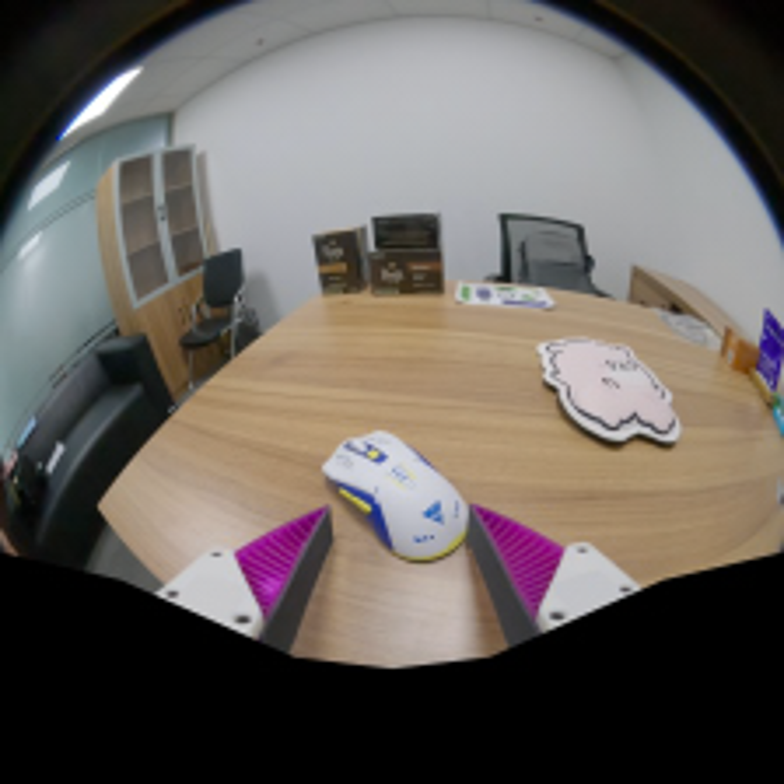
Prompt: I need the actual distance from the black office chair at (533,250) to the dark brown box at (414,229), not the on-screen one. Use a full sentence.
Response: As the crow flies, the black office chair at (533,250) to the dark brown box at (414,229) is 80.5cm.

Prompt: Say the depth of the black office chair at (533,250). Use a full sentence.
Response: Measured from the camera, the black office chair at (533,250) is 107.4cm away.

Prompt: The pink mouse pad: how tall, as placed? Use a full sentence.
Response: The pink mouse pad stands 1.9cm high.

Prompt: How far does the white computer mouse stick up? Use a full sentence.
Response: The white computer mouse rises 3.9cm from the table.

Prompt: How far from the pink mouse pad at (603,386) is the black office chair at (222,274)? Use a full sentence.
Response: Taking depth into account, the black office chair at (222,274) and the pink mouse pad at (603,386) are 218.6cm apart.

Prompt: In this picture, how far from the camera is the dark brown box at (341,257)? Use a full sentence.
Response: From where the picture was taken, the dark brown box at (341,257) is about 61.2cm away.

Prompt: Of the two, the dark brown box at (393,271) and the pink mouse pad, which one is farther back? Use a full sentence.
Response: Between the dark brown box at (393,271) and the pink mouse pad, the greater distance from the camera belongs to the dark brown box.

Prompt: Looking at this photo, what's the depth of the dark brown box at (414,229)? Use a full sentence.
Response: Along the camera's viewing axis, the dark brown box at (414,229) is 54.0cm out.

